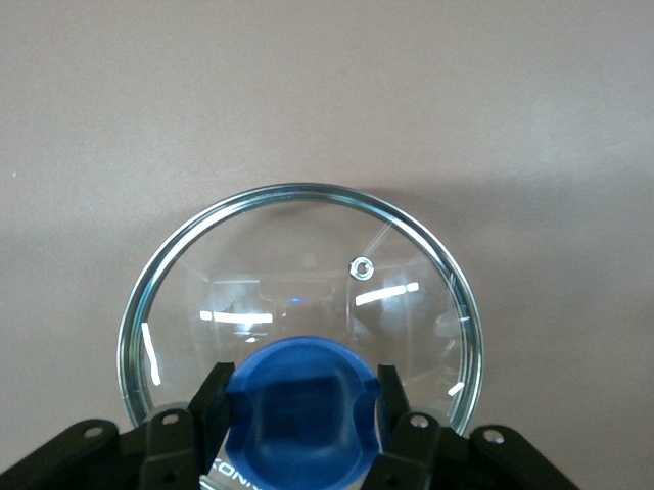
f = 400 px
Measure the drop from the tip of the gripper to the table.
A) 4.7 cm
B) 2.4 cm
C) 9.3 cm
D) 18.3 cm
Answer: C) 9.3 cm
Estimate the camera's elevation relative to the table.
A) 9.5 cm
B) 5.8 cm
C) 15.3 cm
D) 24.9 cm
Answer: D) 24.9 cm
